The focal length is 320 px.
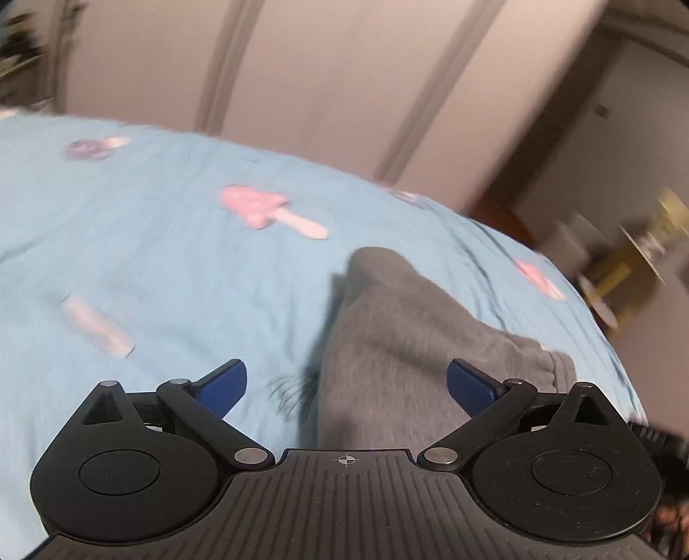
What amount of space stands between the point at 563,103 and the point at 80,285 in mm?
3029

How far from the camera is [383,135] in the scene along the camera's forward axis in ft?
4.028

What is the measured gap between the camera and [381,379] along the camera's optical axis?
0.812ft

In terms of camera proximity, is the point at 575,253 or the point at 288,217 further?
the point at 575,253

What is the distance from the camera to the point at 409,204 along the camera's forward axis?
0.623 metres

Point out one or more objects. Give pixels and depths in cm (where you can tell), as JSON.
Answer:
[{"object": "yellow-legged side table", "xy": [643, 259]}, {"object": "light blue bedsheet", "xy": [150, 258], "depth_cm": 28.6}, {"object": "grey pants", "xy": [399, 345], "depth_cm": 26.9}]

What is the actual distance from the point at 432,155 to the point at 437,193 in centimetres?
21.2

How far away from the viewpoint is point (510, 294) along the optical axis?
0.527 metres

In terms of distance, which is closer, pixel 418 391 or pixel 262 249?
pixel 418 391

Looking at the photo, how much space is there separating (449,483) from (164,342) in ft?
0.849

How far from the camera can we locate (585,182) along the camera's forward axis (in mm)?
1737

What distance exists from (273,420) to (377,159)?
126.7 cm

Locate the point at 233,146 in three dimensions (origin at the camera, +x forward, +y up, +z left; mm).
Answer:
(515, 246, 202)

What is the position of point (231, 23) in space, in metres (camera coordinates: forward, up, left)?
(0.802, 0.920, 0.405)

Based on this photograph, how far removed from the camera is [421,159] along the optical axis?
1.323 meters

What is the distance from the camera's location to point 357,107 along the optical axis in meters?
1.127

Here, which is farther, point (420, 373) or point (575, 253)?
point (575, 253)

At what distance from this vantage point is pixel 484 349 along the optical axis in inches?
12.15
